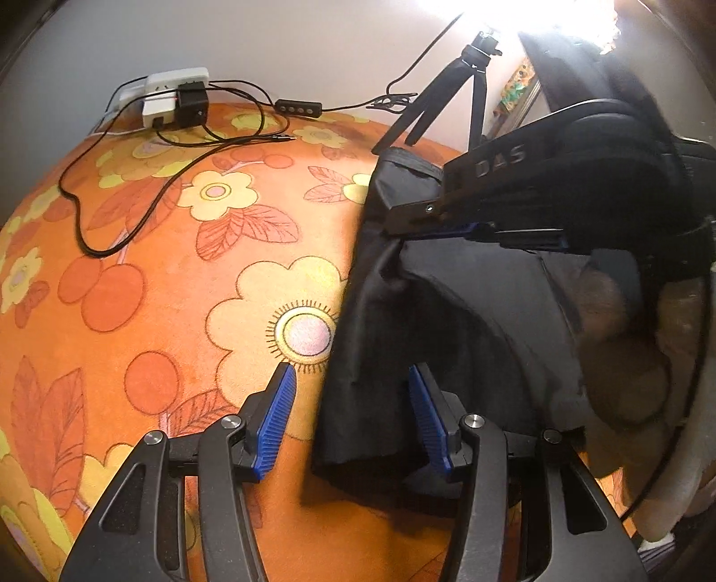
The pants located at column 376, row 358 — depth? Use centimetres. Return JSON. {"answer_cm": 12.4}
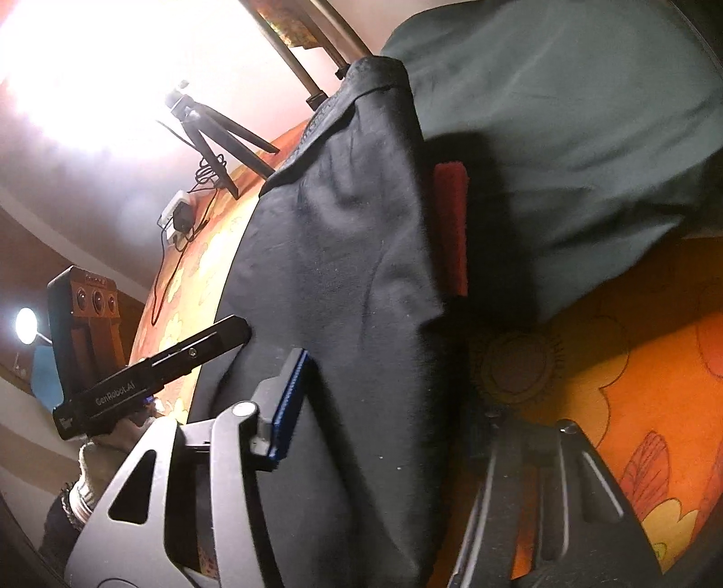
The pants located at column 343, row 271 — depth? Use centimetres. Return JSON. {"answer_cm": 11.3}
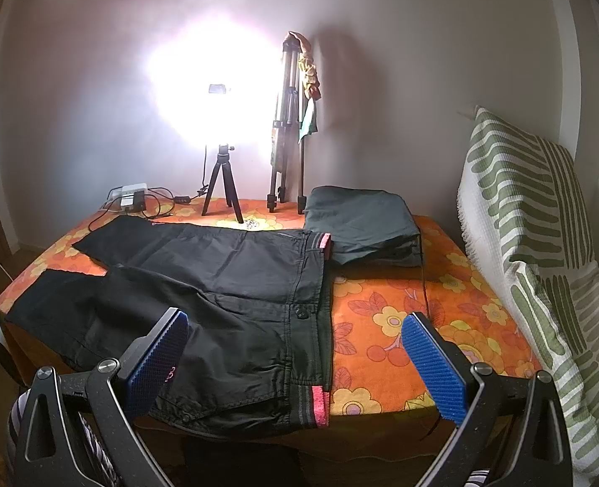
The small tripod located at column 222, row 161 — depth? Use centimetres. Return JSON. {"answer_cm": 58.1}
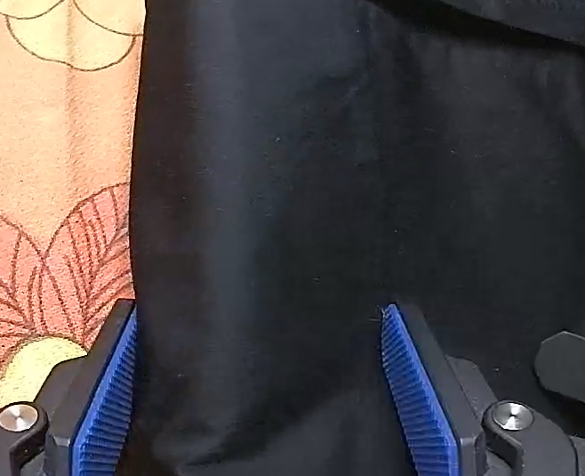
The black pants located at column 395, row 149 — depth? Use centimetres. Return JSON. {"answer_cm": 14.1}
